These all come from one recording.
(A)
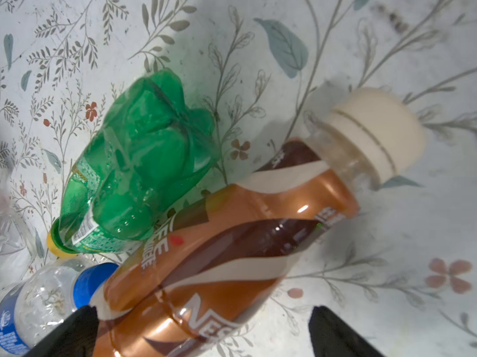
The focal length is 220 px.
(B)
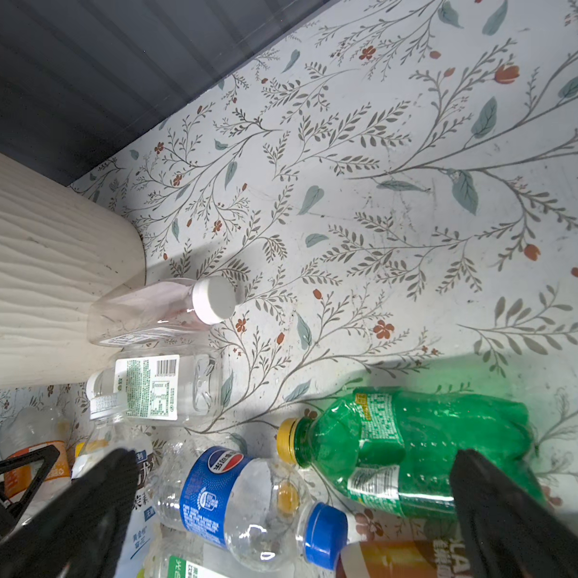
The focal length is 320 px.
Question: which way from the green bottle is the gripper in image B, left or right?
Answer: Left.

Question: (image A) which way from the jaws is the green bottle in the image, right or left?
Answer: Left.

